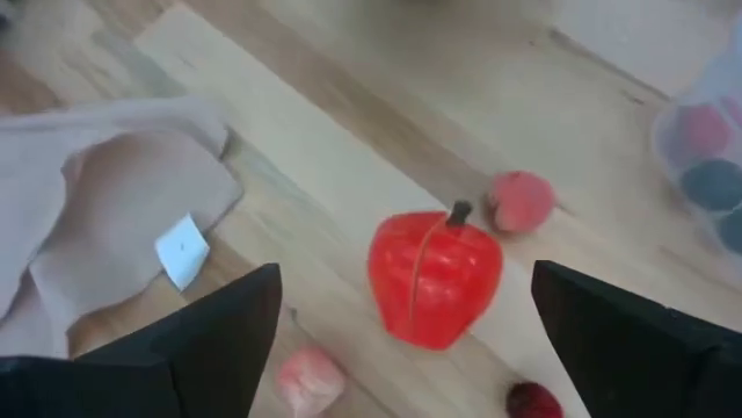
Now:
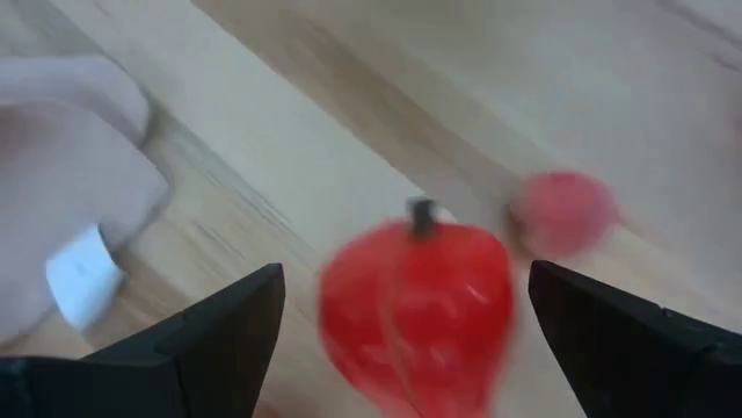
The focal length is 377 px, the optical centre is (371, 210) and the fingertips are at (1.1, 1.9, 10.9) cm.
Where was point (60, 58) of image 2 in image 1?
[160, 98]
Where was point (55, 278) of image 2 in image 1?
[162, 251]
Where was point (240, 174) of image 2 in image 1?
[292, 179]
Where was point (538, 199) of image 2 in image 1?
[503, 191]
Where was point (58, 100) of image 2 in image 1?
[160, 128]
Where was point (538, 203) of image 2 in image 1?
[503, 194]
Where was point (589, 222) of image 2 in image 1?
[539, 208]
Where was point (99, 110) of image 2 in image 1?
[190, 134]
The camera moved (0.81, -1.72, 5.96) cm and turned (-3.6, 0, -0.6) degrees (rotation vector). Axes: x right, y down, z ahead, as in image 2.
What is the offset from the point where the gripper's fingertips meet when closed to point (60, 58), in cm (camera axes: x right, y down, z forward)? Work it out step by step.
Same point in image 1: (160, 98)
Lens distortion: small
With the camera's turn undone = (160, 98) rotated by (3.6, 0, 0.6) degrees = (157, 69)
Parallax in x = 157 - 60 = 97 px
Pixels from centre = 157 - 371 = -214 px
Depth = (focal length * move right - pixels from centre * move ahead) / parallax = (377 * 0.81 - (-214) * 5.96) / 97 = (305.37 - (-1275.44)) / 97 = 1580.81 / 97 = 16.3 cm
Right of the camera ≈ -13.6 cm
Down from the camera ≈ -6.6 cm
Offset = (right, down, depth) - fingertips = (-13.6, -6.6, 16.3) - (1.1, 1.9, 10.9) = (-14.7, -8.5, 5.4) cm
Between the fingers? no
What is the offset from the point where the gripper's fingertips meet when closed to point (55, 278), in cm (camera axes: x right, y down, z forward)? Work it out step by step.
Same point in image 1: (162, 251)
Lens distortion: small
With the camera's turn undone = (162, 251) rotated by (3.6, 0, 0.6) degrees = (163, 225)
Parallax in x = 163 - 55 = 108 px
Pixels from centre = 163 - 371 = -208 px
Depth = (focal length * move right - pixels from centre * move ahead) / parallax = (377 * 0.81 - (-208) * 5.96) / 108 = (305.37 - (-1239.68)) / 108 = 1545.05 / 108 = 14.3 cm
Right of the camera ≈ -12.2 cm
Down from the camera ≈ 2.6 cm
Offset = (right, down, depth) - fingertips = (-12.2, 2.6, 14.3) - (1.1, 1.9, 10.9) = (-13.3, 0.7, 3.4) cm
Between the fingers? no
